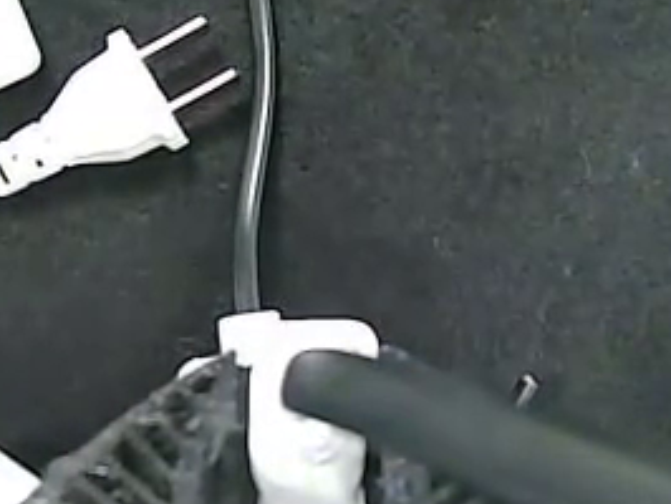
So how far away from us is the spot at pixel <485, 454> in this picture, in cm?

The camera is separated from the spot at pixel <485, 454> by 10.8 cm.

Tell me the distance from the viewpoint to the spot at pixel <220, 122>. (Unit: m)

Seen from the camera, the spot at pixel <220, 122> lies at a depth of 0.232 m.

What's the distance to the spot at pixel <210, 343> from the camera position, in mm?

The spot at pixel <210, 343> is at a depth of 225 mm.

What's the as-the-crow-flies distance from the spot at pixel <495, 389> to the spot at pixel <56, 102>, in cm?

Measured in 3D, the distance from the spot at pixel <495, 389> to the spot at pixel <56, 102> is 10.5 cm.

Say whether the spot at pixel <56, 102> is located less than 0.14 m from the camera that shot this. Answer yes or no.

no

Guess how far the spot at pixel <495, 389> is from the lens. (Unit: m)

From where the picture was taken, the spot at pixel <495, 389> is about 0.223 m away.

